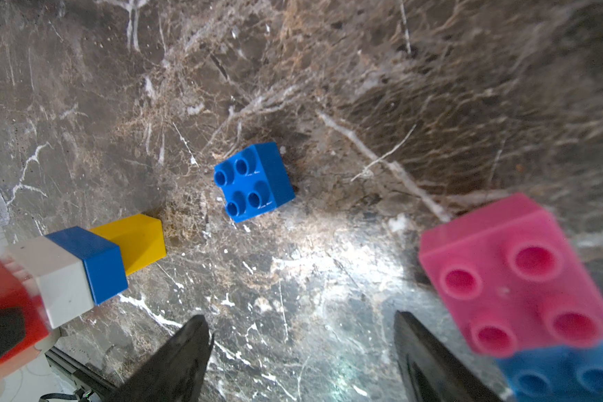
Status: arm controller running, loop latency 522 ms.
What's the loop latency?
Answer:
The loop latency is 522 ms.
What's the camera depth reading for the light blue brick at 562,371?
Answer:
about 7.4 cm
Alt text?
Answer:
Colorful toy bricks sit on a dark marbled surface between two black gripper fingers.
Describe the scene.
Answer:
Several toy bricks in different colors are spread over a brown-grey marbled surface with pale veins. A small brick stands alone near the middle, with more at the left and right edges. Two dark gripper fingers reach in from the bottom.
How do I get my jaws over to the pink brick at 515,275? Need all three directions.
Answer:
5.4 cm to the right, 4.4 cm up and 1.8 cm back
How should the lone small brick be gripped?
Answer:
Gently, by two opposite flat sides.
